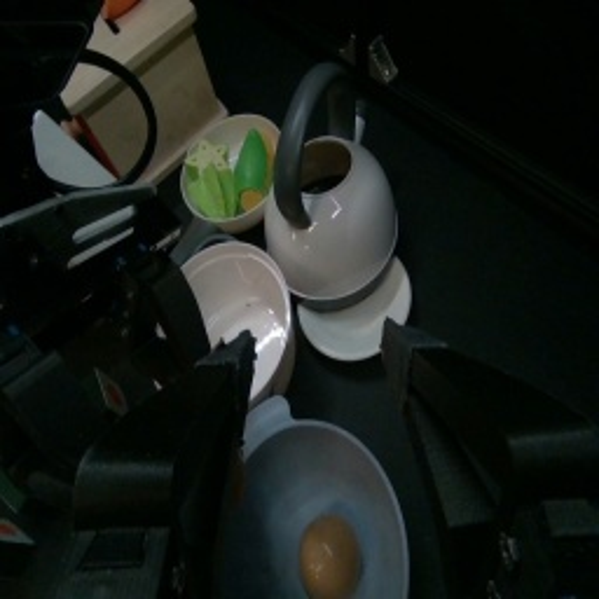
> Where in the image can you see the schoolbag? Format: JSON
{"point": null}
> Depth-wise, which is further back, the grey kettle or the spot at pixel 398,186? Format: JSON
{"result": "spot at pixel 398,186"}
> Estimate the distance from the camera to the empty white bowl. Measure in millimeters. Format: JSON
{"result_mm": 370}
